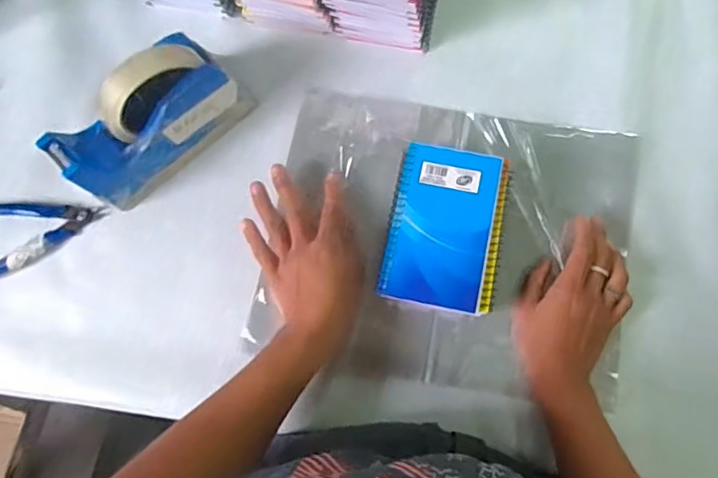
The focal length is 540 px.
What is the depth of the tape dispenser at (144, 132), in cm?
47.7
